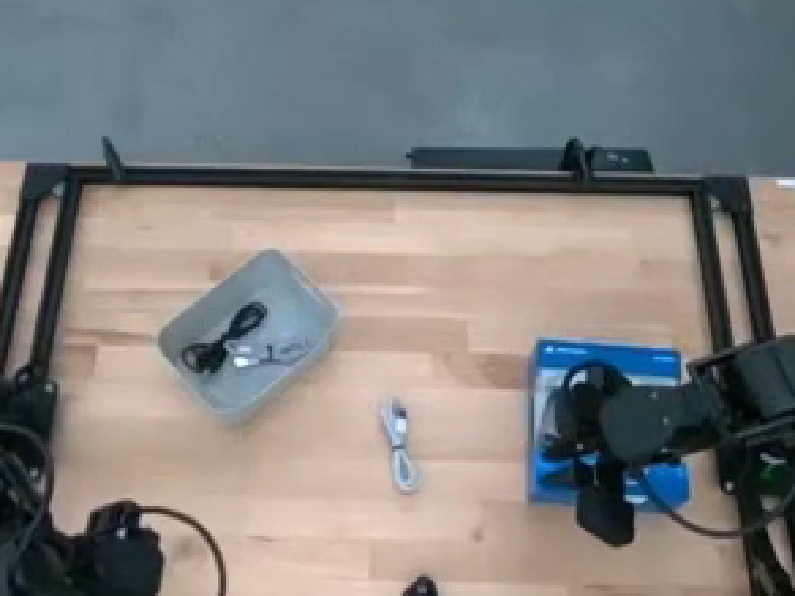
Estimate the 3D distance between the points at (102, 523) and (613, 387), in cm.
51.9
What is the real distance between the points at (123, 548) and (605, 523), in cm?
43.0
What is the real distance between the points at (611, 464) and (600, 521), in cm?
6.5
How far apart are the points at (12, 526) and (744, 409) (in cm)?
60.4
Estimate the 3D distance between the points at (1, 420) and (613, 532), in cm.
63.4
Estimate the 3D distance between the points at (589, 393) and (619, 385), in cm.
8.6
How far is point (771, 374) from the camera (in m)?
0.721
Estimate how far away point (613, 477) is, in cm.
82.6
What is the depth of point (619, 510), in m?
0.802
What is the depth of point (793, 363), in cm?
72.0
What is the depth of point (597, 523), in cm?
78.6
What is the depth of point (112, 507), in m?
0.836
